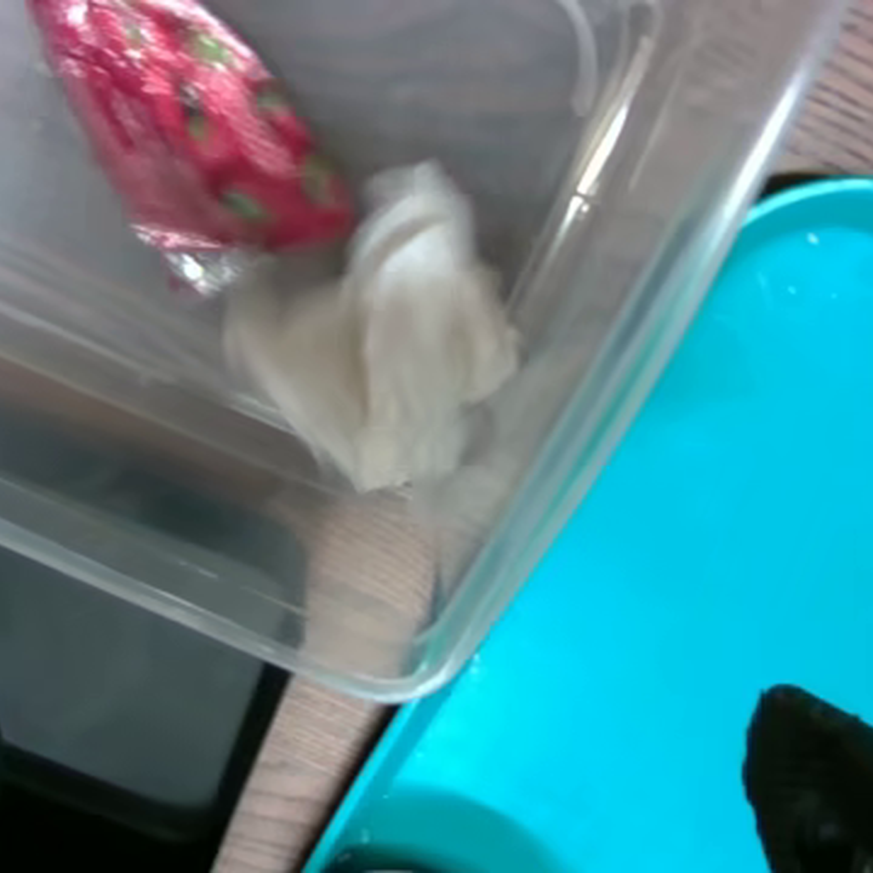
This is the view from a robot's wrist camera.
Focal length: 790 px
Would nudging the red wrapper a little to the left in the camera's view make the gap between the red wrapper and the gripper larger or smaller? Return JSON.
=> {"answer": "larger"}
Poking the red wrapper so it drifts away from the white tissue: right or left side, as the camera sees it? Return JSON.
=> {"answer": "right"}
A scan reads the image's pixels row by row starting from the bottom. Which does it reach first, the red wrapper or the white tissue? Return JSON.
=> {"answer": "the white tissue"}
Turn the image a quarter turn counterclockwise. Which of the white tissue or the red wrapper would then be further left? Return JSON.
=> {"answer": "the red wrapper"}
